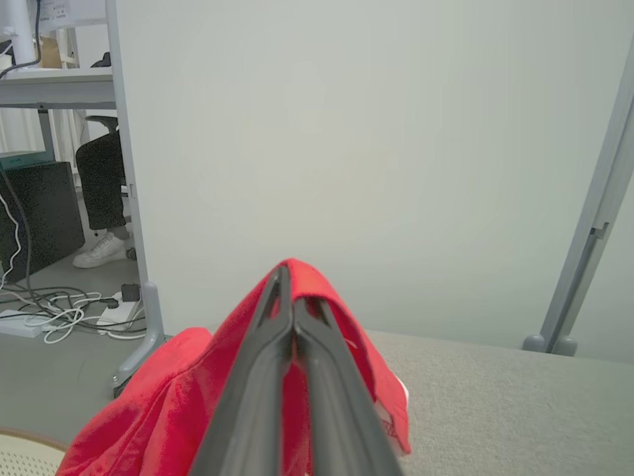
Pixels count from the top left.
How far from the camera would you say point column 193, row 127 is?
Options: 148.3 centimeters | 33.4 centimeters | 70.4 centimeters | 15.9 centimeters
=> 70.4 centimeters
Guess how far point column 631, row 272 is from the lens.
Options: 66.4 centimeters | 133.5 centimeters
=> 66.4 centimeters
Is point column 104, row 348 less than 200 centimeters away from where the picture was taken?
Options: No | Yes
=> Yes
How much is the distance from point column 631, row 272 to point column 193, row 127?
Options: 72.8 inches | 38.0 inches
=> 38.0 inches
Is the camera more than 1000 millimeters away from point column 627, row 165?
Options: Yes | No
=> No
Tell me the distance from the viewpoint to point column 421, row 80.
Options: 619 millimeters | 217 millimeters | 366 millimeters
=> 619 millimeters
